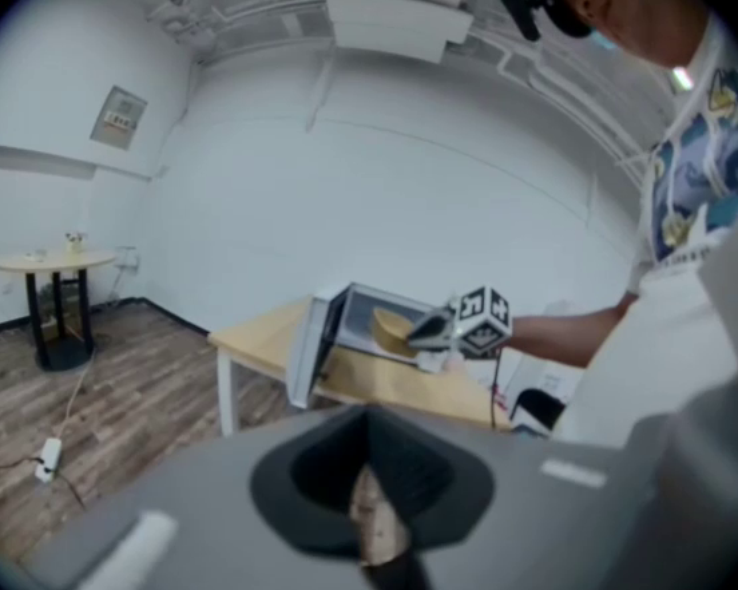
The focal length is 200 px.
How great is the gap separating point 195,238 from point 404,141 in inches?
79.23

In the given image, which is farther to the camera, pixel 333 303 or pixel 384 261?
pixel 384 261

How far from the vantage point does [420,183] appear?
1.374 m

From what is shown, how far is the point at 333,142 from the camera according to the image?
53.77 inches

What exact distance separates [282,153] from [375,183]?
82.2 centimetres

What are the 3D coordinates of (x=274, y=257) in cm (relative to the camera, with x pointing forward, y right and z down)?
(150.4, -74.7, -30.4)

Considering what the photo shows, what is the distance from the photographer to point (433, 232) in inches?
55.57

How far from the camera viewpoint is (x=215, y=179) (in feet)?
4.738

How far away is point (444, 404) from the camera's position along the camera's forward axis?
54.8 cm

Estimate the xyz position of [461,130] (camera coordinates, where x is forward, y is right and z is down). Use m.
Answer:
(1.297, 0.748, -1.328)

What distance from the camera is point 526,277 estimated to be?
139.5 centimetres

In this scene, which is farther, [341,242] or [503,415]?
[341,242]

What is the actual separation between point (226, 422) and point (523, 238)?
215.5 centimetres

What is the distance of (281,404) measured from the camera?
123.4cm

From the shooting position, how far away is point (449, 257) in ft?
4.678

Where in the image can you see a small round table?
(55, 262)

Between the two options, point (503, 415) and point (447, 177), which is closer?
point (503, 415)

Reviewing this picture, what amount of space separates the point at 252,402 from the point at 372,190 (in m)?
1.729

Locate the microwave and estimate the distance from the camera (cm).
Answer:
[358, 321], 72.7 cm
